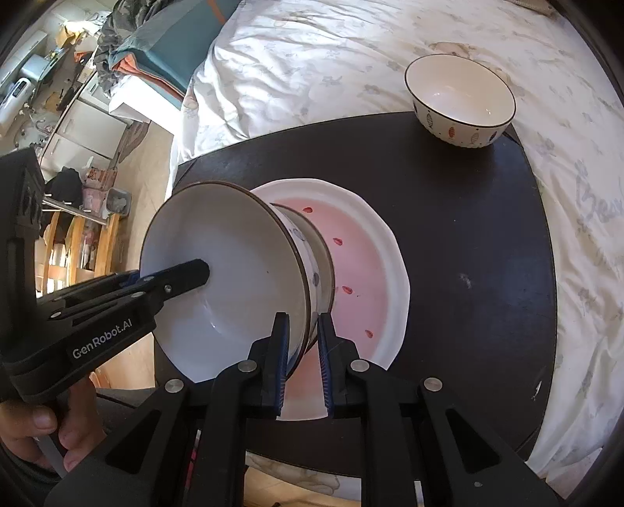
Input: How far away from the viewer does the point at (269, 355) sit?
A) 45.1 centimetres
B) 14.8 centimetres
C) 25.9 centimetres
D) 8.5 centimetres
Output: D)
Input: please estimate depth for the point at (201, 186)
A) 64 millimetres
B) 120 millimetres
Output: B)
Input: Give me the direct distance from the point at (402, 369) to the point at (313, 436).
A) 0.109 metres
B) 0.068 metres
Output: A)
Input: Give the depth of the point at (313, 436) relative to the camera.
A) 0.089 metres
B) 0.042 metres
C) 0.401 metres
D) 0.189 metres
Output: D)
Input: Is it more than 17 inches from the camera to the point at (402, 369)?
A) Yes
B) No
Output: B)
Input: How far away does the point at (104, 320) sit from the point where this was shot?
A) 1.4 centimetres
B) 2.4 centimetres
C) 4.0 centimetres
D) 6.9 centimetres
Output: D)
